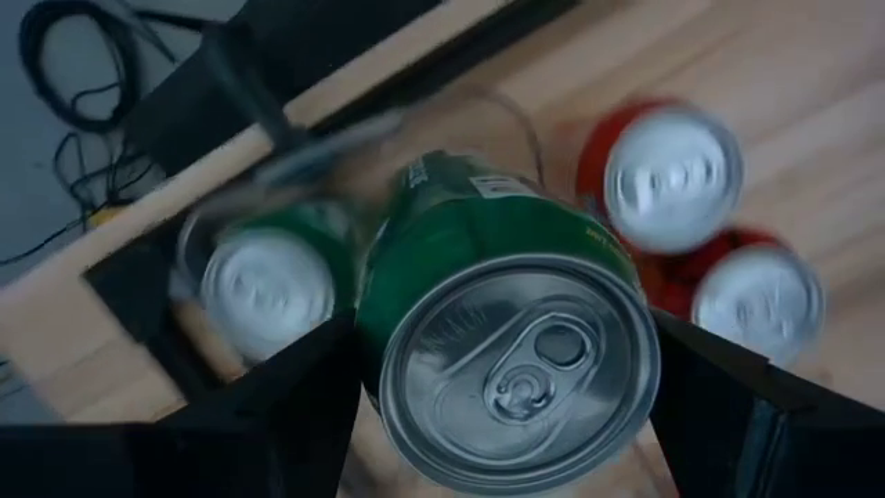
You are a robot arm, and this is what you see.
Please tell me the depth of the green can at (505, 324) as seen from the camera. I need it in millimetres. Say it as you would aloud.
eighty-three millimetres
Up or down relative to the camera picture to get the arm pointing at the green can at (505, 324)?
up
